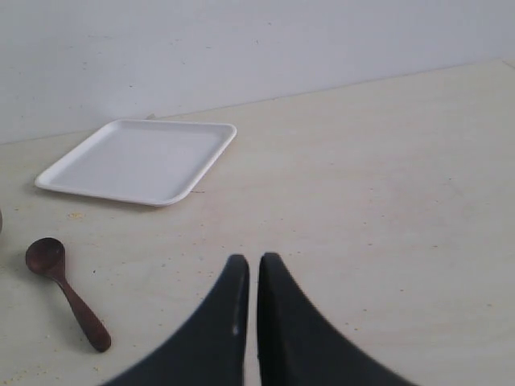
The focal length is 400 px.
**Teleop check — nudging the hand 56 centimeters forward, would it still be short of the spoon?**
No

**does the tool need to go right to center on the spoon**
No

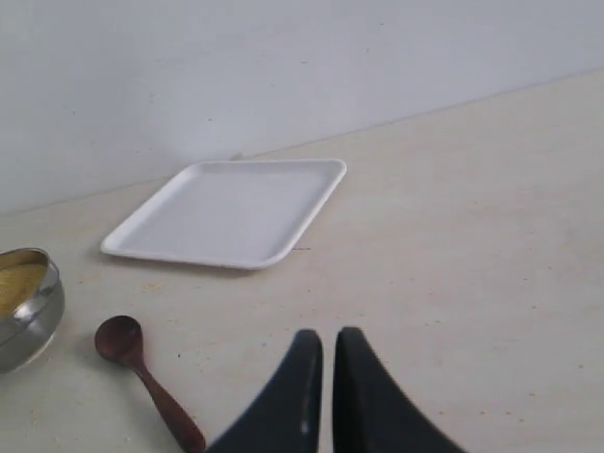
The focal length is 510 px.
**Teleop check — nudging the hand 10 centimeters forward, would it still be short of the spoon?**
Yes

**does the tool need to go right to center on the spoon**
No

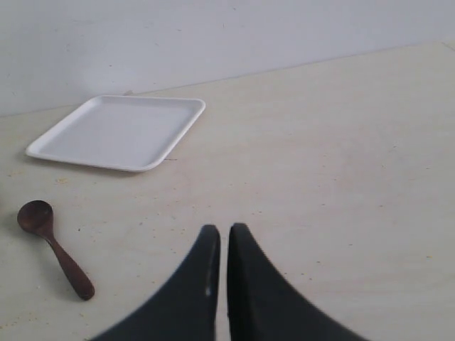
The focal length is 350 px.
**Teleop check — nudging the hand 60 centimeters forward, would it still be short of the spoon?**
No

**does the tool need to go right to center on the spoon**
No

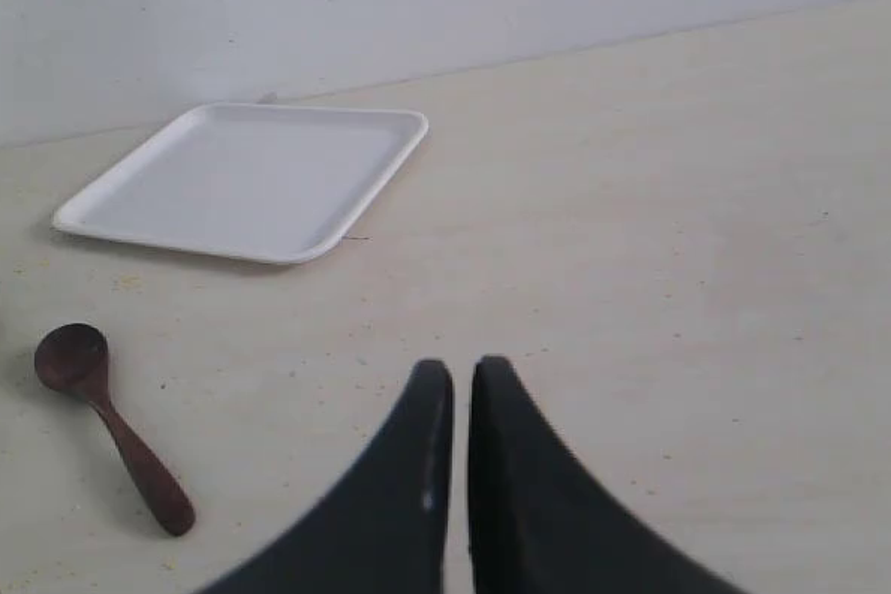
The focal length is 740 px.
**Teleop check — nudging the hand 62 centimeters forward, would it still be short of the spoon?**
No

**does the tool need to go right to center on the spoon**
No

